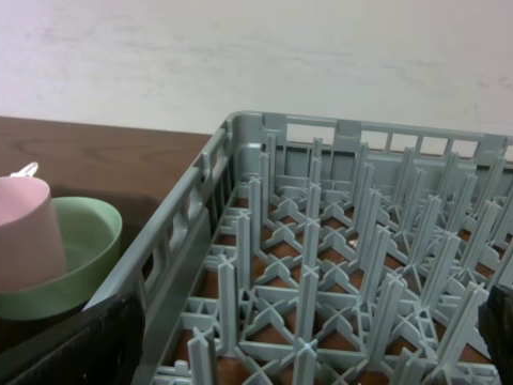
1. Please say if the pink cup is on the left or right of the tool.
Left
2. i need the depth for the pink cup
23.8cm
